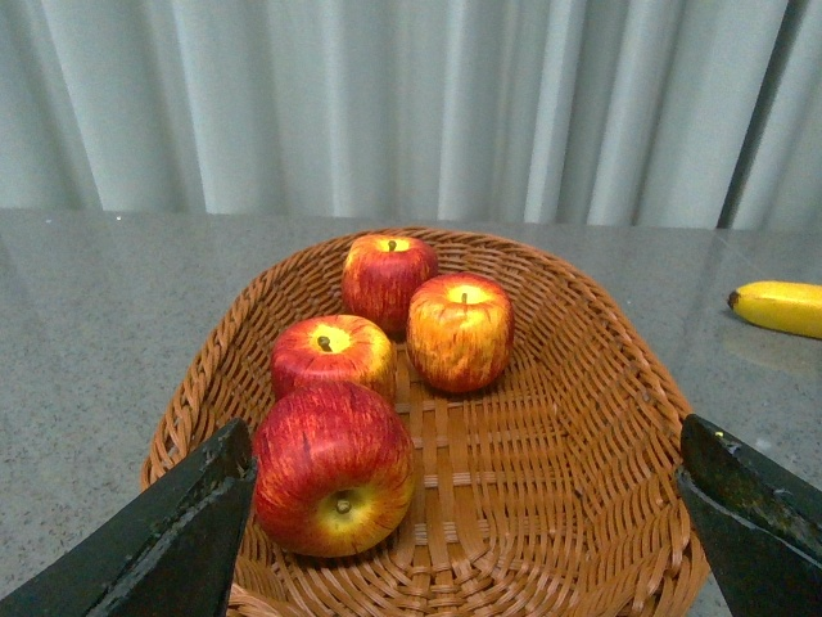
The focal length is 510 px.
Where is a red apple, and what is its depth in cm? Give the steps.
Position in the image: (341, 347)
Opposite edges: (271, 354), (395, 360)
Apparent size = √((395 - 271)² + (360 - 354)²) = 124 px
Actual size ≈ 6.5 cm
Depth = focal length · actual size / apparent size = 510 · 6.5 / 124 = 26.7 cm
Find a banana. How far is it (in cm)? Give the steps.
Position in the image: (777, 305)
Opposite edges: (773, 327), (780, 281)
Apparent size = √((780 - 773)² + (327 - 281)²) = 47 px
Actual size ≈ 3.8 cm
Depth = focal length · actual size / apparent size = 510 · 3.8 / 47 = 41.2 cm
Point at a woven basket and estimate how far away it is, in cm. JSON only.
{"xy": [546, 510], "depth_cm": 25.2}
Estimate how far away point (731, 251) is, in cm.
57.9
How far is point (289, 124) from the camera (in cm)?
63.5
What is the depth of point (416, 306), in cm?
31.9
